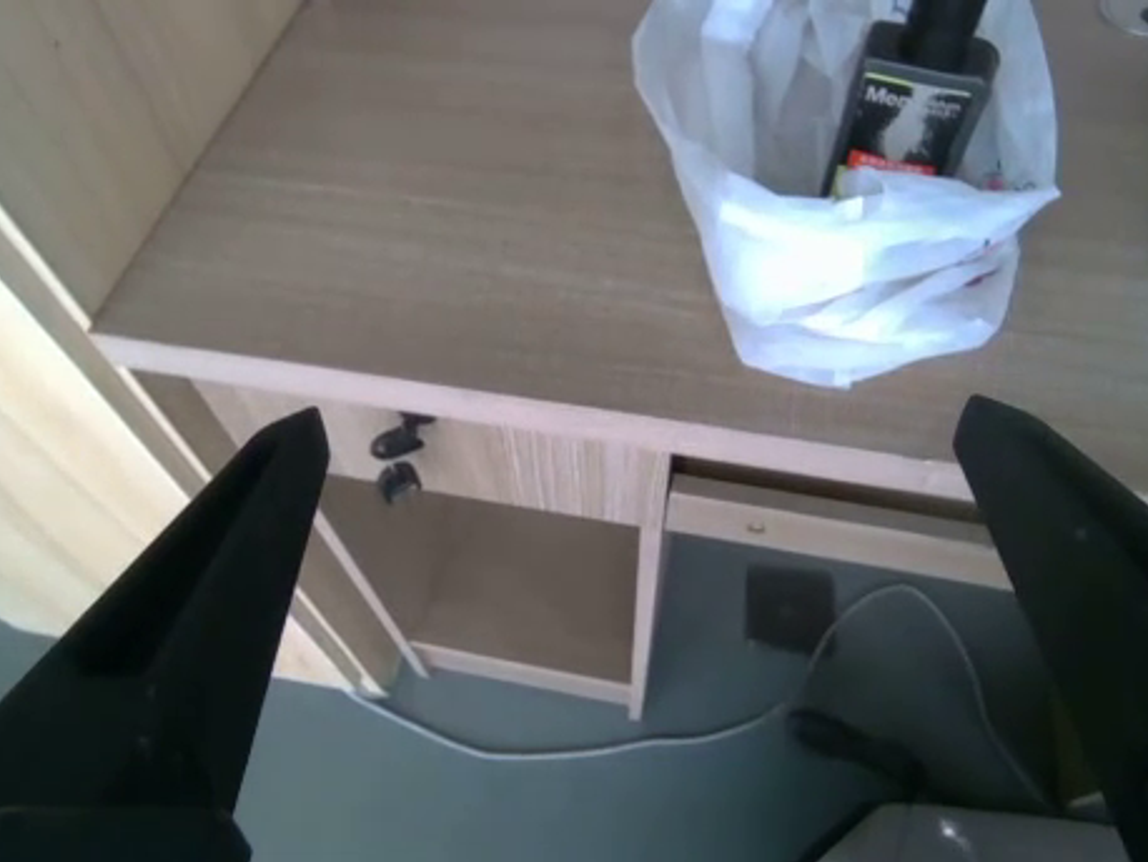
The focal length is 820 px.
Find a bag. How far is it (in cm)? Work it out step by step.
Pixel: (866, 276)
Opposite edges: (683, 194), (1056, 194)
Apparent span = 1056 - 683 = 373 px
Physical span: about 16.0 cm
Depth = focal length * physical span / apparent span = 820 * 16.0 / 373 = 35.2 cm
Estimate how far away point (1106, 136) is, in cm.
46.7
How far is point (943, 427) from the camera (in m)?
0.38
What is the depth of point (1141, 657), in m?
0.09
